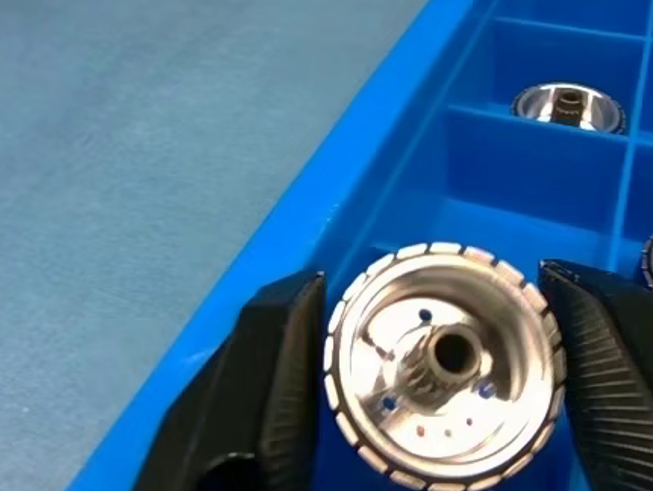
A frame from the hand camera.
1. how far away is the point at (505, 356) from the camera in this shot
About 98 millimeters
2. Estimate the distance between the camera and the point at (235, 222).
About 217 millimeters
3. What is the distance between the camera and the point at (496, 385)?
About 97 millimeters
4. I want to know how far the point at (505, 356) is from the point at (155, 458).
About 56 millimeters
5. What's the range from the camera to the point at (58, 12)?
About 353 millimeters
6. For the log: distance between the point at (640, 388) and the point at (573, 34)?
About 154 millimeters
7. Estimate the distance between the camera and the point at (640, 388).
About 66 millimeters
